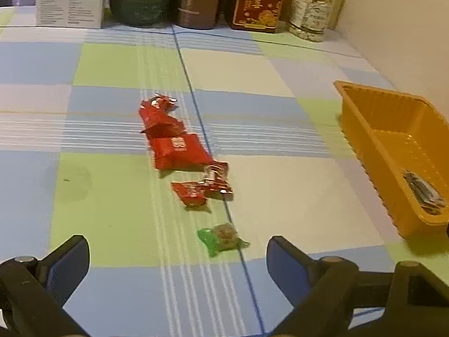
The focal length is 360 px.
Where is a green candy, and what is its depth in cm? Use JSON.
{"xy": [220, 238], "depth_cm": 32.4}
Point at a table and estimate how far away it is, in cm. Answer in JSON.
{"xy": [6, 118], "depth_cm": 42.5}
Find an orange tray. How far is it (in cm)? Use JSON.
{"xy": [356, 109], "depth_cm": 43.7}
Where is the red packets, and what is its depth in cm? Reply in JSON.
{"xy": [176, 146], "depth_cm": 39.6}
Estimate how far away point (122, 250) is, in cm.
31.4
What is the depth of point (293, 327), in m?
0.066
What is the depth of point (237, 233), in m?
0.337
